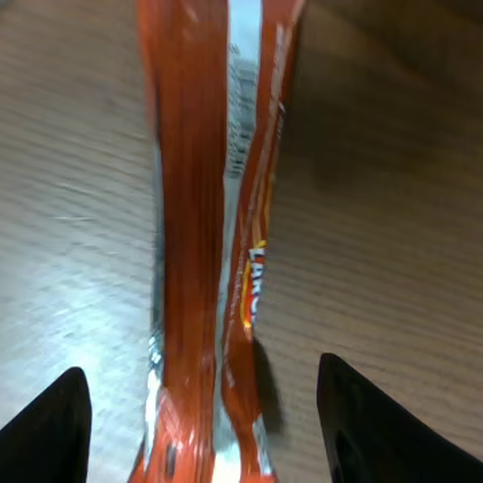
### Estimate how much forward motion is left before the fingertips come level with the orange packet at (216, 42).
6.4 centimeters

